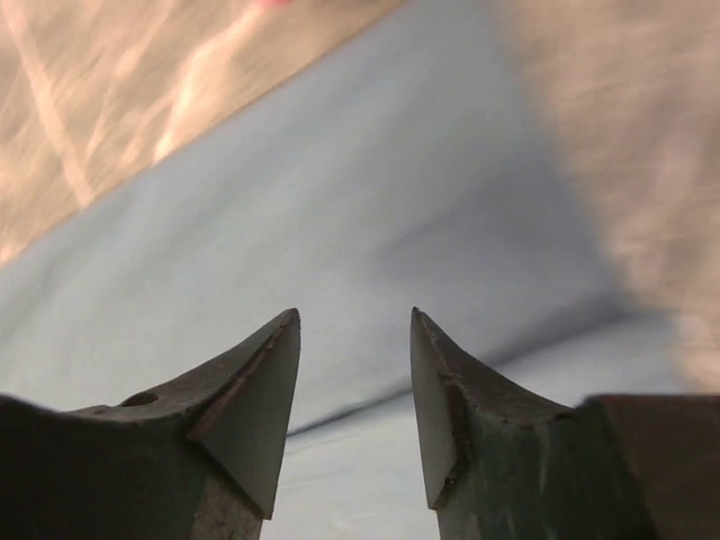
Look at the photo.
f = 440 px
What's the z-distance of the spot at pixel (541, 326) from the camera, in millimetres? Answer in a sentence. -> The distance from the camera to the spot at pixel (541, 326) is 193 millimetres.
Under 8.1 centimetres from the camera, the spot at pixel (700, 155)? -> No
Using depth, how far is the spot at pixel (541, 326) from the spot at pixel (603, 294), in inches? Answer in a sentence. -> As the crow flies, the spot at pixel (541, 326) to the spot at pixel (603, 294) is 1.1 inches.
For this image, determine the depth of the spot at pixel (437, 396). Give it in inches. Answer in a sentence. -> The spot at pixel (437, 396) has a depth from the camera of 3.6 inches.
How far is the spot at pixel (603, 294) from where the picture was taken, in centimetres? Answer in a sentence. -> Seen from the camera, the spot at pixel (603, 294) lies at a depth of 18.7 centimetres.
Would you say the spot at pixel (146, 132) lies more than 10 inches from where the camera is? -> No
